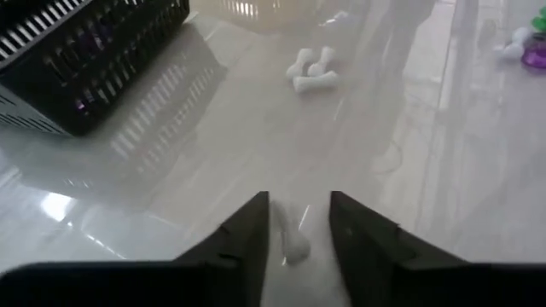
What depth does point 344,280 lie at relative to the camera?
0.093m

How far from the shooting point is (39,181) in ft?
0.429

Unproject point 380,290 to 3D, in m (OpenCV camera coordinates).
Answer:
(0.025, 0.032, 0.065)

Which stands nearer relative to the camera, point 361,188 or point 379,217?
point 379,217

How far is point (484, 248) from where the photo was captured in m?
0.095

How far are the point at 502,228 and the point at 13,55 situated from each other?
18.8 cm

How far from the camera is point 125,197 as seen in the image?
4.77 inches

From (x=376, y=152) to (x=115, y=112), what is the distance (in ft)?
0.459

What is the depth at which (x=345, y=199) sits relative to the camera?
9.8 cm

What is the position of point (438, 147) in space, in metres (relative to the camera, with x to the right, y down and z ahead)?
(0.072, -0.004, 0.121)

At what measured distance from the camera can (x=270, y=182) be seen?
11.9 centimetres

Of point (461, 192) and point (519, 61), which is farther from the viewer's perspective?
point (519, 61)

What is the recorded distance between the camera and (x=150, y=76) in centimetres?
17.1

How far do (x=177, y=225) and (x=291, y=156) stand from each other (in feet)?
0.184

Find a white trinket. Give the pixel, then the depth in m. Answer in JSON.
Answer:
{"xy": [290, 239], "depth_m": 0.104}

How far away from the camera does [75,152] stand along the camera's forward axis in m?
0.139

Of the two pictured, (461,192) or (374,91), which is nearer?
(461,192)

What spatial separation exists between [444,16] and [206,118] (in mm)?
169
